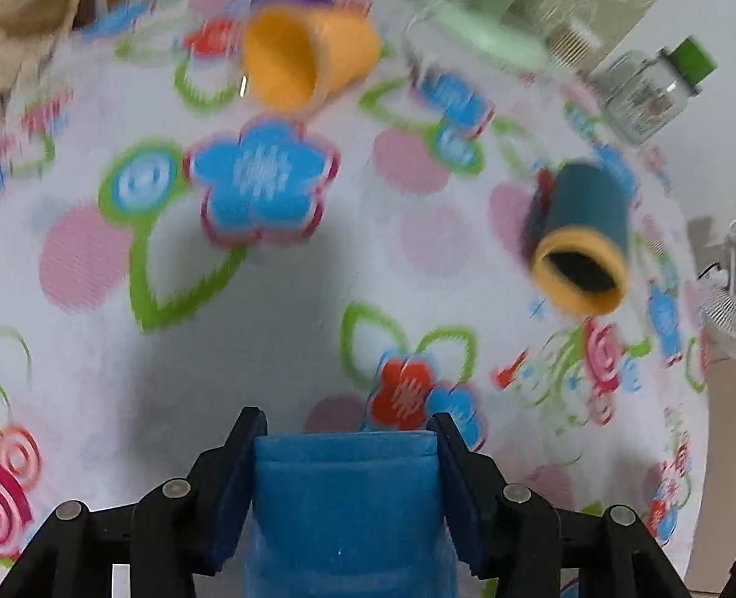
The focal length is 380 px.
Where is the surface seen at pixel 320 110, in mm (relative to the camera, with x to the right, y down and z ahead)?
(-29, -126, 228)

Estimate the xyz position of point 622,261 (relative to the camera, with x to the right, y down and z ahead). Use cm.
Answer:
(15.4, -2.4, 19.2)

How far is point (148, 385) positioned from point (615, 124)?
56.7 centimetres

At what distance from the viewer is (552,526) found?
0.063 metres

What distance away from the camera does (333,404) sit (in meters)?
0.170

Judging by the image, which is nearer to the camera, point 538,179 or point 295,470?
point 295,470

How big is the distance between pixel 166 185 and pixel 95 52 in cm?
17.2

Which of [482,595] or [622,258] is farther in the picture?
[622,258]

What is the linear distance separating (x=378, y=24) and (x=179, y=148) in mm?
237

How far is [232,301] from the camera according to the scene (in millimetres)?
171

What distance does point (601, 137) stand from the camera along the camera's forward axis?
0.361m

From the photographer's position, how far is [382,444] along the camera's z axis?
0.096m

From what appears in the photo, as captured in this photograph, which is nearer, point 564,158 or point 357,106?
point 357,106

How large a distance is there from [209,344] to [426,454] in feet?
0.365

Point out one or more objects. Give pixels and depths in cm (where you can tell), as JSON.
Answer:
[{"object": "blue cup", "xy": [347, 554], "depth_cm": 8.3}, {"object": "orange cup", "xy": [304, 55]}]

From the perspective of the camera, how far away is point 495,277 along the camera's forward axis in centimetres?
22.5

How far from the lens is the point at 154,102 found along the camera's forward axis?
0.193 metres

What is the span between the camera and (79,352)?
0.138 metres
